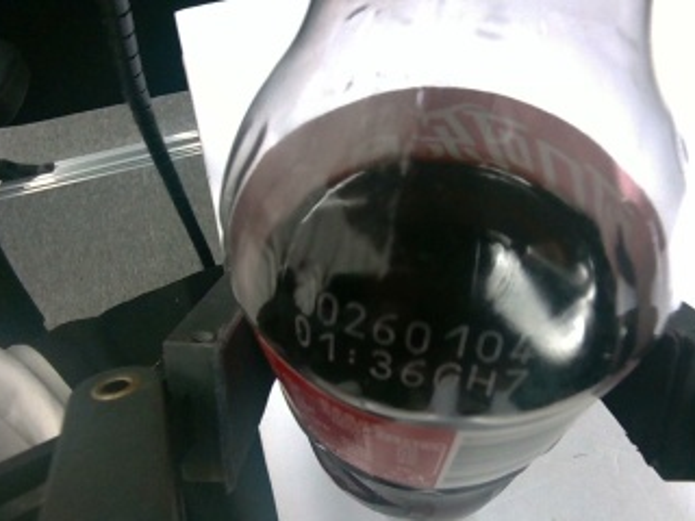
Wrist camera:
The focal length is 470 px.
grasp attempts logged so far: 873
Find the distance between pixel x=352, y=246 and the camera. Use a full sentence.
From the viewpoint of this photo, pixel x=352, y=246 is 6.1 cm away.
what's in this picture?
A clear bottle with a red label and dark liquid inside, seen up close between dark gripper jaws.
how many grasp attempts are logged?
873 attempts
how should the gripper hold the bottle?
Gently and upright, without squeezing hard
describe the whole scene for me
A clear bottle partly filled with dark liquid sits between black gripper parts, with a printed code on its side and a red label around it. A white surface lies under and behind it. Off to the left there's a grey textured surface and a black cable.
